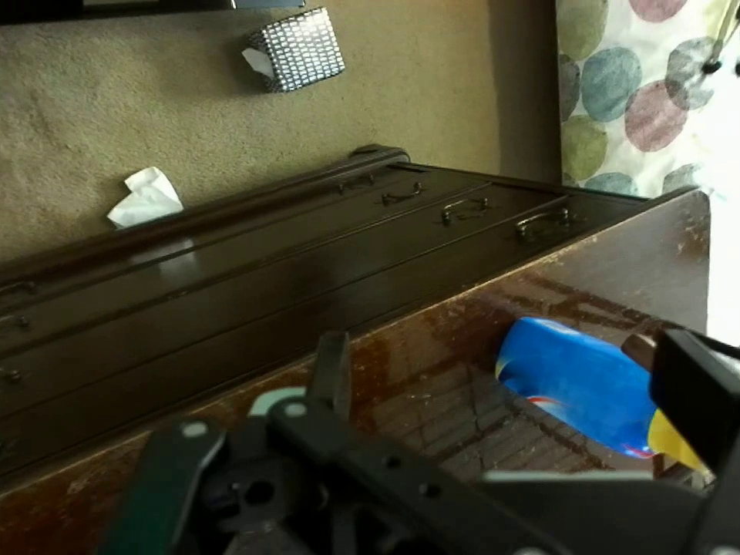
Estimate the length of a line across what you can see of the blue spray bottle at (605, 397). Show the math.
Real size: about 7.1 cm
Opposite edges: (583, 434), (630, 358)
Size in the image = sqrt((630 - 583)^2 + (434 - 358)^2) = 89 px
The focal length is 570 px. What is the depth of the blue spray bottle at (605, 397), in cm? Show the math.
Depth = focal length * real size / size in the image = 570 * 7.1 / 89 = 45.5 cm
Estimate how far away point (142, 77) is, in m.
1.058
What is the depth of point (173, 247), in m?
0.979
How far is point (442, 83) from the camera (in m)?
1.353
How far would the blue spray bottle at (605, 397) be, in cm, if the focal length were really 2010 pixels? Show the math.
Depth = focal length * real size / size in the image = 2010 * 7.1 / 89 = 160.3 cm
